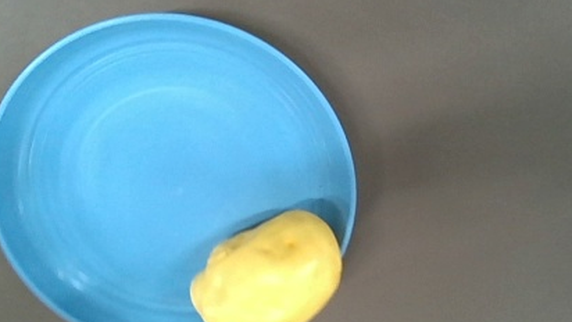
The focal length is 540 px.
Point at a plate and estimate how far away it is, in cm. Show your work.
Position in the image: (117, 171)
Edges: (28, 287), (298, 68)
Apparent span = √((298 - 28)² + (287 - 68)²) = 348 px
Actual span ≈ 19.8 cm
Depth = focal length × actual span / apparent span = 540 × 19.8 / 348 = 30.7 cm
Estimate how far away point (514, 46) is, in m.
0.296
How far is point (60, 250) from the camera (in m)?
0.317
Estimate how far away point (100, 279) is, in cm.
32.7
